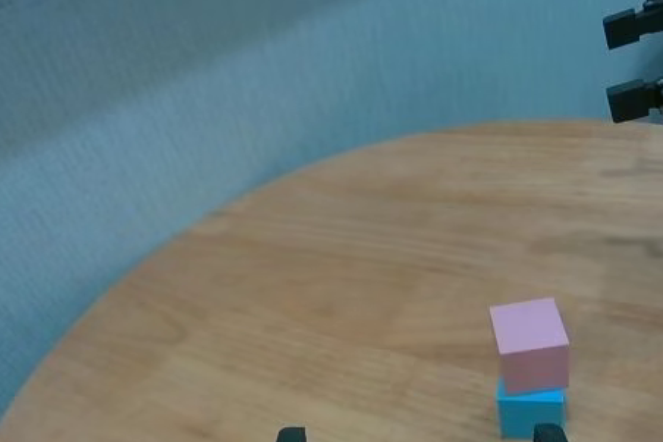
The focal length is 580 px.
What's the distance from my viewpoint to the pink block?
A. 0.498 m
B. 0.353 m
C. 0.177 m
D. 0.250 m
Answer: D.
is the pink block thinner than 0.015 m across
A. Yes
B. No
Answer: B.
